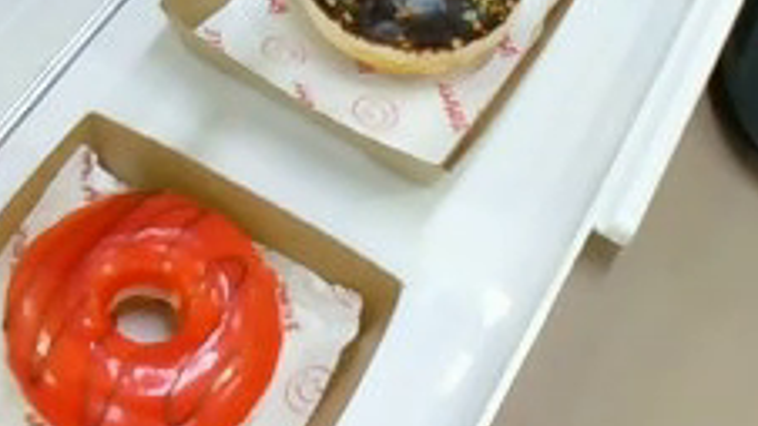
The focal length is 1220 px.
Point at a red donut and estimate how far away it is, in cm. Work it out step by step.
Position in the image: (132, 397)
Endpoints: (18, 263), (267, 387)
Size in the image = sqrt((267 - 18)**2 + (387 - 263)**2) = 278 px
Physical size ~ 9.1 cm
Distance = focal length * physical size / size in the image = 1220 * 9.1 / 278 = 39.9 cm
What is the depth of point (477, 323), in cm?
43.8
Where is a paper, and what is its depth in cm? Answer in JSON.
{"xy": [420, 119], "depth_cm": 47.7}
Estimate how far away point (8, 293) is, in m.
0.386
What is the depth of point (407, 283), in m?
0.443
